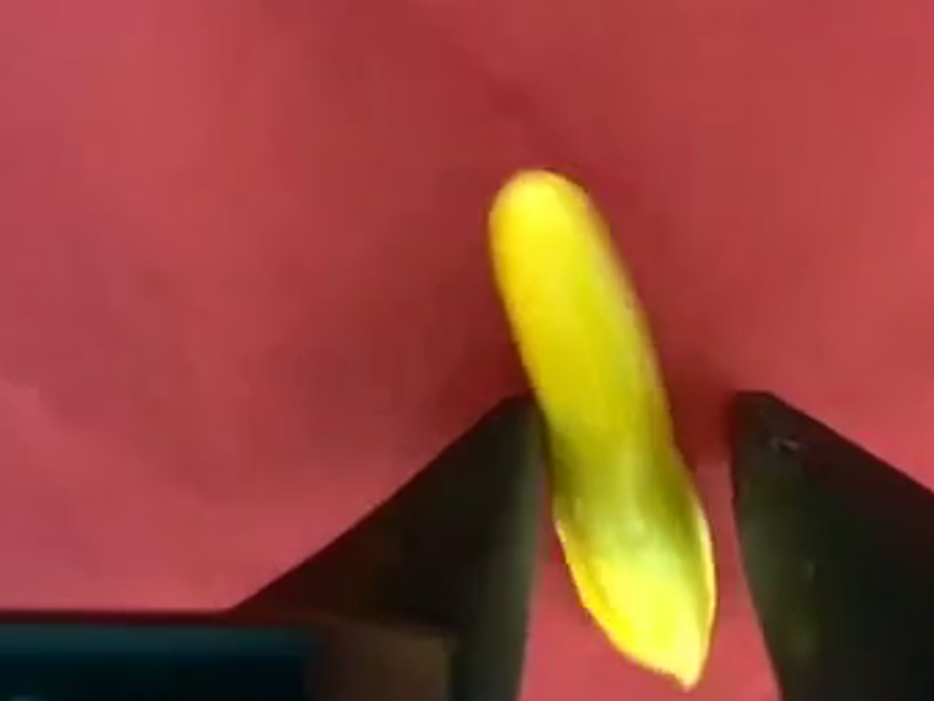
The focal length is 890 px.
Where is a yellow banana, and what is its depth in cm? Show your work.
Pixel: (627, 518)
Endpoints: (523, 175), (678, 679)
Apparent size = √((678 − 523)² + (679 − 175)²) = 527 px
Physical size ≈ 6.2 cm
Distance = focal length × physical size ÷ apparent size = 890 × 6.2 ÷ 527 = 10.5 cm
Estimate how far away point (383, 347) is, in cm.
10.1
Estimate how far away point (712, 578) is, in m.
0.105
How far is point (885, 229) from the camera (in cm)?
10.7
